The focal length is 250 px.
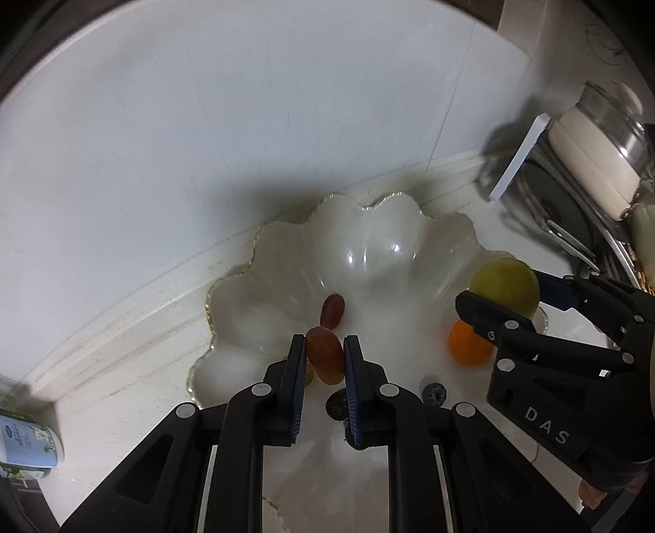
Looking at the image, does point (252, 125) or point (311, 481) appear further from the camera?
point (311, 481)

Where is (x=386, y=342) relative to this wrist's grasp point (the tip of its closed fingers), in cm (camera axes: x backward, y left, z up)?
(-8.1, -5.4, -2.2)

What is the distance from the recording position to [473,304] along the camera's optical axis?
11.8 cm

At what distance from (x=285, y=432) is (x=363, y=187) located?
0.716 ft

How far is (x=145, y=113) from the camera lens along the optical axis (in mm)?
78

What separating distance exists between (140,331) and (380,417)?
219mm

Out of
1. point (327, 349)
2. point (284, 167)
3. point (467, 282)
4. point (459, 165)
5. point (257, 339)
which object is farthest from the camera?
point (459, 165)

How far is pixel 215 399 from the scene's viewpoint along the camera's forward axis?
138mm

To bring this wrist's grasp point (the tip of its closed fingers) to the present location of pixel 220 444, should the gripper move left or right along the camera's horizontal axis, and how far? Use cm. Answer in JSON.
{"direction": "left", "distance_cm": 2.7}

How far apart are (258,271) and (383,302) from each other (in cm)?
11.6

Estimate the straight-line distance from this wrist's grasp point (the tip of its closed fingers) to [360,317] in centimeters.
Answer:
9.5

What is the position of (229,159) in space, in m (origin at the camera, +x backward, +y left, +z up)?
(-0.133, 0.058, 0.072)

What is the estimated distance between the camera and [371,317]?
22.1cm

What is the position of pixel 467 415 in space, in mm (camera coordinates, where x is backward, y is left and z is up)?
(-60, -44, -43)

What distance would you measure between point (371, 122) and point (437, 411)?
192mm

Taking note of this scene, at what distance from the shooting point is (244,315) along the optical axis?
0.576 ft

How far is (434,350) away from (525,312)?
0.372 ft

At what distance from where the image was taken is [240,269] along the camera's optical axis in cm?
20.6

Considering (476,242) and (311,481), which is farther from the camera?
(476,242)

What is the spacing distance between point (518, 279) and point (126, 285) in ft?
0.868

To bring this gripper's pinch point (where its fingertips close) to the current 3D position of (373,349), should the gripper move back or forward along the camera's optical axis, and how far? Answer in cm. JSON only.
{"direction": "forward", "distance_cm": 7.8}

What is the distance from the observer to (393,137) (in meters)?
0.194

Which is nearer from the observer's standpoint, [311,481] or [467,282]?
[311,481]

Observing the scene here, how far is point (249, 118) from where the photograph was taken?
4.60 inches

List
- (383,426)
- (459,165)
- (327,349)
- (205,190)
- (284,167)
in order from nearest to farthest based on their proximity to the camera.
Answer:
(383,426)
(327,349)
(205,190)
(284,167)
(459,165)

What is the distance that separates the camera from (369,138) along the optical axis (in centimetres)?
18.2

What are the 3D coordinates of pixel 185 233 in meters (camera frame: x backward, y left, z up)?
(-0.158, 0.099, 0.031)
